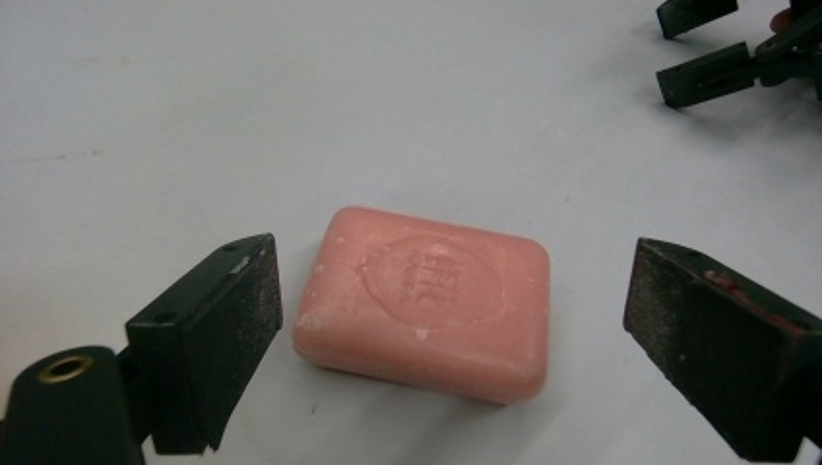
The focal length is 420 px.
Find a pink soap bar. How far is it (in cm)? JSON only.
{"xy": [423, 310], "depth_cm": 12.6}
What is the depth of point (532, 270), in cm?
13.8
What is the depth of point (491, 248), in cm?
14.0
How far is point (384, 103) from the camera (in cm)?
22.2
